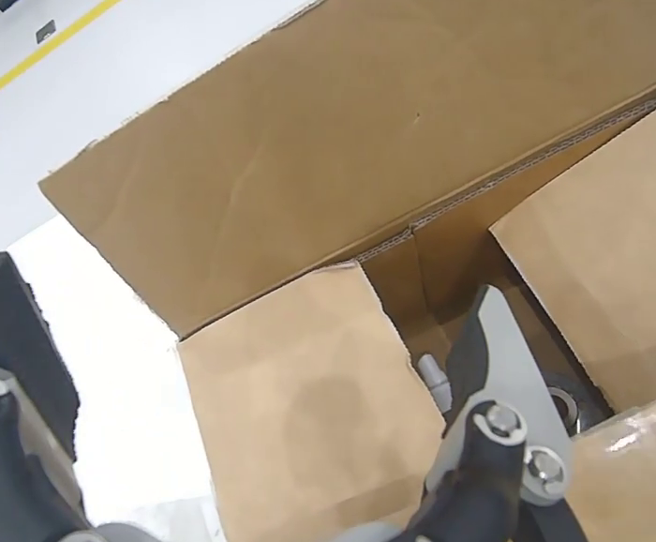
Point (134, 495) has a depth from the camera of 395 mm.
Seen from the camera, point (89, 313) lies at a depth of 487 mm.
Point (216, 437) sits 241 mm from the camera.
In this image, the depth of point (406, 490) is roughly 205 mm.
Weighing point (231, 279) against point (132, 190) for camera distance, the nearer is point (132, 190).
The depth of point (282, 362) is 243 mm.
